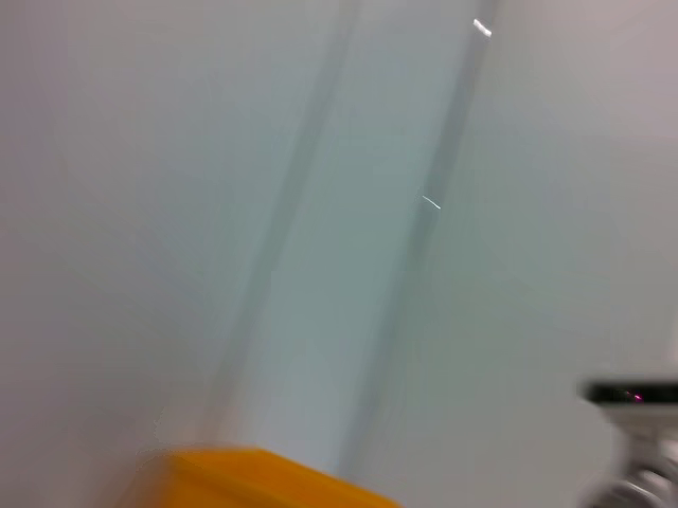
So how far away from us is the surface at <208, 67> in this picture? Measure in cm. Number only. 56.5
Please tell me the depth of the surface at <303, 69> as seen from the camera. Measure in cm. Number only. 68.4
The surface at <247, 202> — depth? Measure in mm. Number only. 649
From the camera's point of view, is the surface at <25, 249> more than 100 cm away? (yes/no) no
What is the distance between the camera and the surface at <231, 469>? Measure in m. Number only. 0.680
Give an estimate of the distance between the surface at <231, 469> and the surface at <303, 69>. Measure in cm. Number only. 42.8
